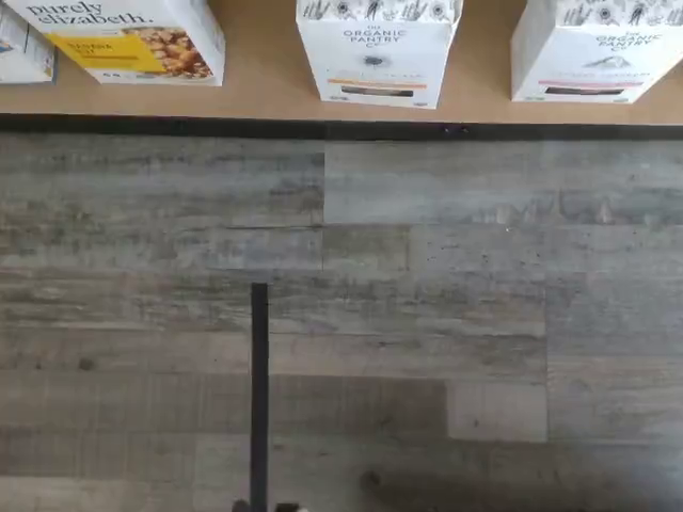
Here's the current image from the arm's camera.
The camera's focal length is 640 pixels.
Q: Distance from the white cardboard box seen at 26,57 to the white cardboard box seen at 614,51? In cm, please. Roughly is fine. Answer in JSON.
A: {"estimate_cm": 54}
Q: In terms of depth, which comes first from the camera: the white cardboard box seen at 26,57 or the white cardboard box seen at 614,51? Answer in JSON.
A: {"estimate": "white cardboard box seen at 614,51"}
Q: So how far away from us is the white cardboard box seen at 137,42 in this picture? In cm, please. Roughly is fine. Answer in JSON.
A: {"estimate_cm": 57}
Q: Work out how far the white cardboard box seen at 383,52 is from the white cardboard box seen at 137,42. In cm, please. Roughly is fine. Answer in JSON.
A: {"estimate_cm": 22}
